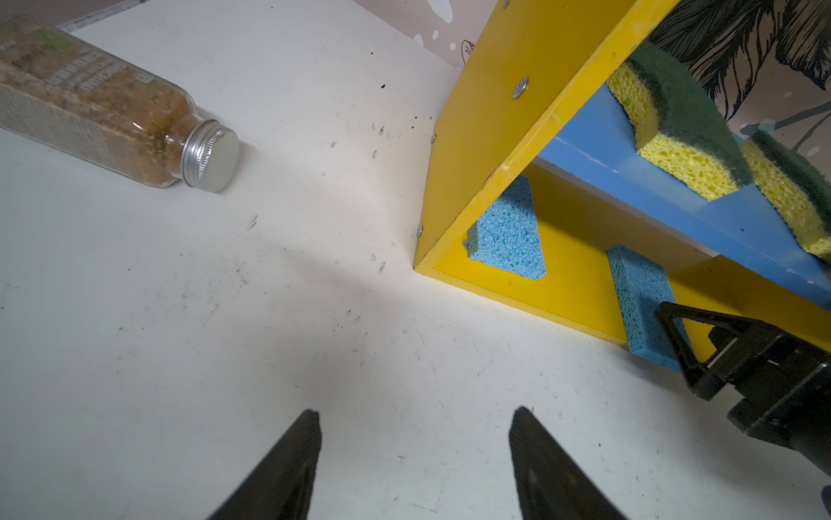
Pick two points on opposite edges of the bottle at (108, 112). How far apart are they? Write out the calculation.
Real size ≈ 5.9 cm
Edge pixels: (88, 160), (130, 64)
Apparent size = √((130 - 88)² + (160 - 64)²) = 105 px
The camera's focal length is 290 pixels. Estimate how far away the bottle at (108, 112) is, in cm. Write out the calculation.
Depth = focal length × real size / apparent size = 290 × 5.9 / 105 = 16.3 cm
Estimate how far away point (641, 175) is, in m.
0.156
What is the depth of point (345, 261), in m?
0.225
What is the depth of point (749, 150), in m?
0.255
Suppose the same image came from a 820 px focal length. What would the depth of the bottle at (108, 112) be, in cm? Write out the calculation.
Depth = focal length × real size / apparent size = 820 × 5.9 / 105 = 46.1 cm
